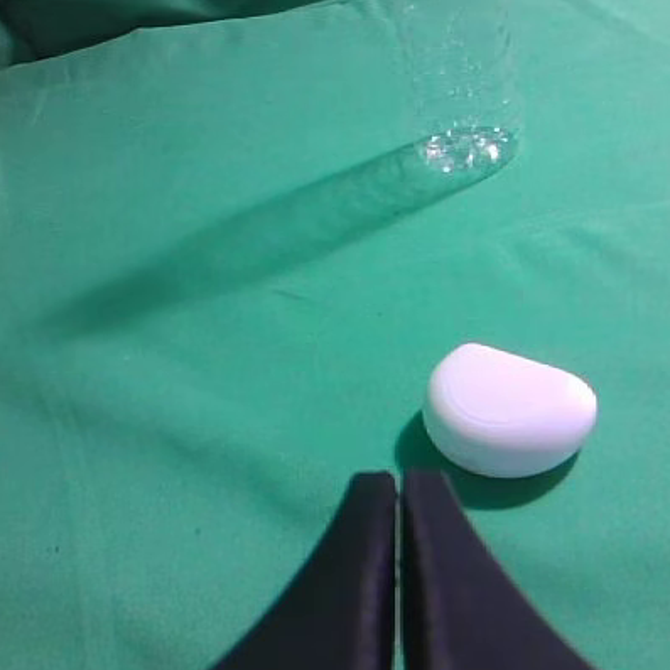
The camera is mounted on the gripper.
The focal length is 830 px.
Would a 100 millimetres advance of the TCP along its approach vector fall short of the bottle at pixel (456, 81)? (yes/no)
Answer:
Yes.
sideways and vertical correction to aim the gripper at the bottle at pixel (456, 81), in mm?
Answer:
right: 30; up: 34
